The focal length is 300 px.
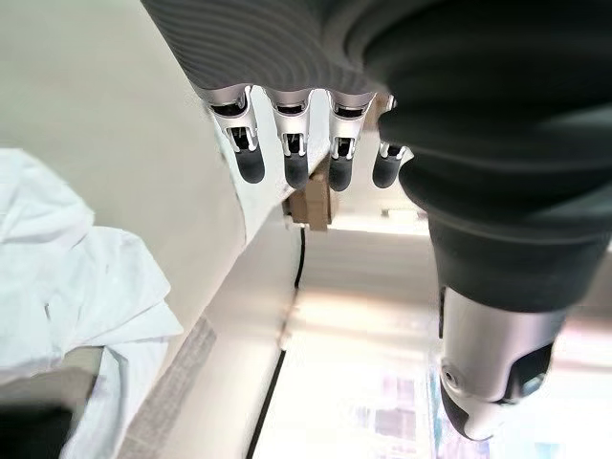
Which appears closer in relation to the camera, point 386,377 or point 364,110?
point 364,110

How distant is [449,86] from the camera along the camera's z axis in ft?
0.16

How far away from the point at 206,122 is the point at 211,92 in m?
0.50

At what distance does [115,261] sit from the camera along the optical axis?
370 mm

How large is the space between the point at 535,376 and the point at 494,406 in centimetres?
1.1

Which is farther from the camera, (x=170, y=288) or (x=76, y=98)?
(x=170, y=288)

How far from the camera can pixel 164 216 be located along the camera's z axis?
449mm

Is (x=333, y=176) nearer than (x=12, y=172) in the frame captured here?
Yes

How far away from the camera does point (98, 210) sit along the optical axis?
0.35 metres

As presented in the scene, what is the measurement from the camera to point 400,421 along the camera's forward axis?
217.9 centimetres

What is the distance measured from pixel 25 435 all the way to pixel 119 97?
1.313 ft

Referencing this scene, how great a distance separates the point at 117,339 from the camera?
38.7cm

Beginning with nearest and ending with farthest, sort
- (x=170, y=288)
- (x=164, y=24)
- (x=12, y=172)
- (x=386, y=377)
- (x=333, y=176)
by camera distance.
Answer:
1. (x=164, y=24)
2. (x=333, y=176)
3. (x=12, y=172)
4. (x=170, y=288)
5. (x=386, y=377)

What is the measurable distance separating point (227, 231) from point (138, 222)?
24.6 cm

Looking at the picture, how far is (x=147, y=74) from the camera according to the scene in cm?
40.2

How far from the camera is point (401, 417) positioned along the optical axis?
7.192 ft

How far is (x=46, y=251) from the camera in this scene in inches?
11.57

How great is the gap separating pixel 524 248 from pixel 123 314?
0.45 meters

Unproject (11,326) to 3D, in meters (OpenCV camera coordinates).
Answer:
(-0.268, 0.071, 0.261)

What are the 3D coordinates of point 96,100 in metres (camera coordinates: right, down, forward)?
(-0.249, -0.167, 0.339)

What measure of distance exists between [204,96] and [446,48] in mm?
81

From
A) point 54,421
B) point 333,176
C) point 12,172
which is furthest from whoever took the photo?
point 54,421

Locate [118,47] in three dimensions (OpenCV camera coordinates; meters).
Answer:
(-0.236, -0.241, 0.357)
